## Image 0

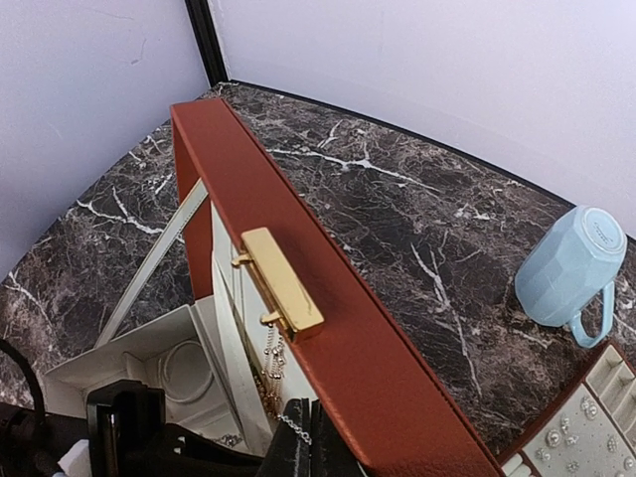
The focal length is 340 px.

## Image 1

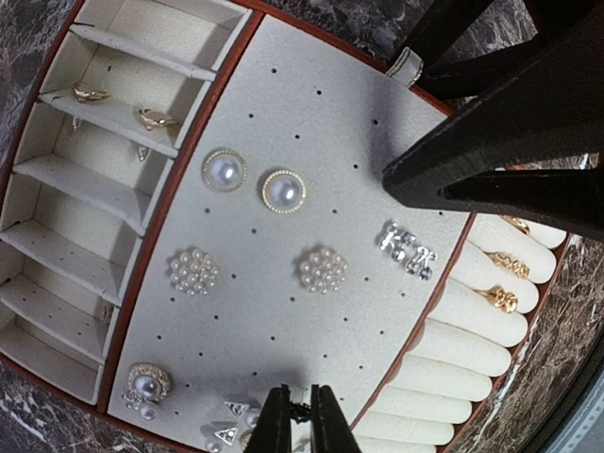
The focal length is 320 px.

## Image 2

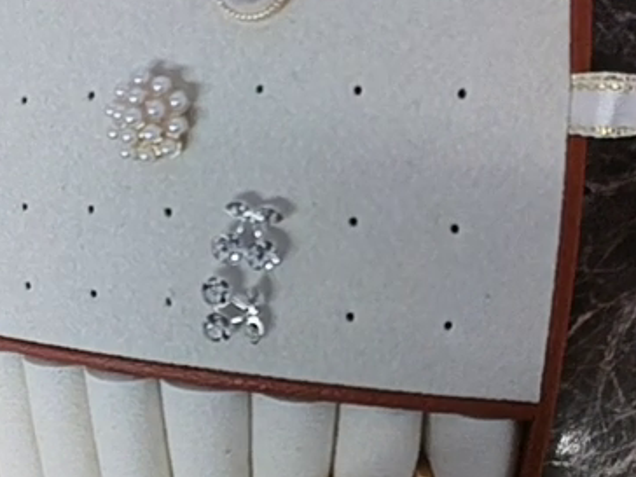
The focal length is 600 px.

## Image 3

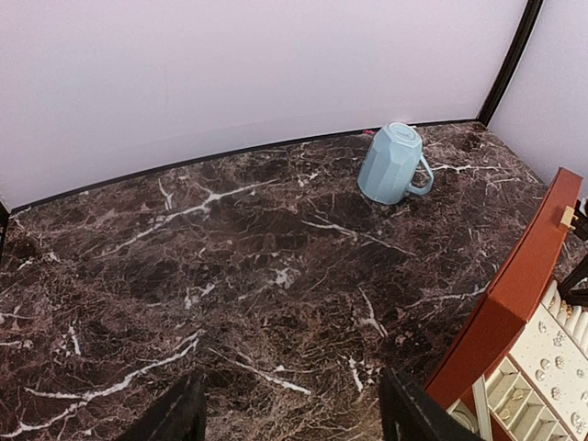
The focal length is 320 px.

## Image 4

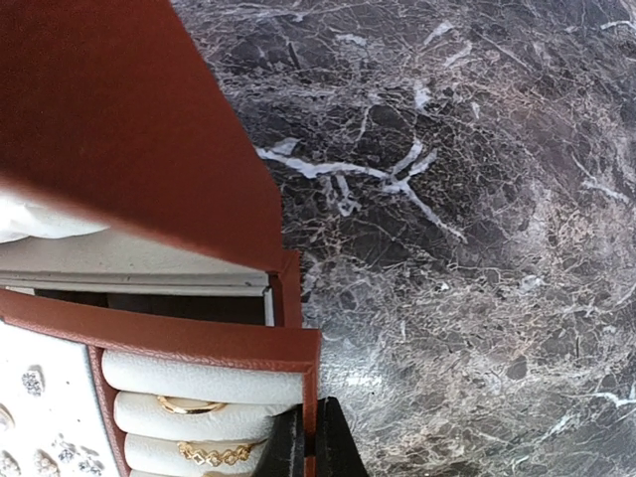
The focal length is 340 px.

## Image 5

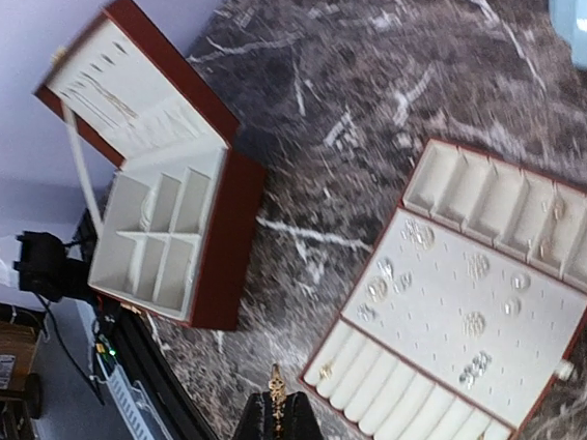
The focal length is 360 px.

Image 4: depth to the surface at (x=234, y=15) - 16 cm
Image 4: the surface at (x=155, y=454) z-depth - 8 cm
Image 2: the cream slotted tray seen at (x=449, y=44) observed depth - 8 cm
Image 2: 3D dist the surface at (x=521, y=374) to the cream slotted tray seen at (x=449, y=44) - 5 cm
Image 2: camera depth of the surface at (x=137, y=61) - 9 cm
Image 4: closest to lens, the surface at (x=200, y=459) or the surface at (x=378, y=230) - The surface at (x=200, y=459)
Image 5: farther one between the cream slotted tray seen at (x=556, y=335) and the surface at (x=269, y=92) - The surface at (x=269, y=92)
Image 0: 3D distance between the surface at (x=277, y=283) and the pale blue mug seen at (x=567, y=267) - 26 cm
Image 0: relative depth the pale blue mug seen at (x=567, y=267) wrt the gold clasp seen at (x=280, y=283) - 14 cm
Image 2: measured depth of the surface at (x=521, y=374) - 8 cm
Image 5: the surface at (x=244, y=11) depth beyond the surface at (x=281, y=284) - 21 cm
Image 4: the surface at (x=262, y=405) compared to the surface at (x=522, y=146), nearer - The surface at (x=262, y=405)
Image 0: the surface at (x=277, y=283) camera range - 9 cm
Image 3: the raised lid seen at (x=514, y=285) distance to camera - 14 cm
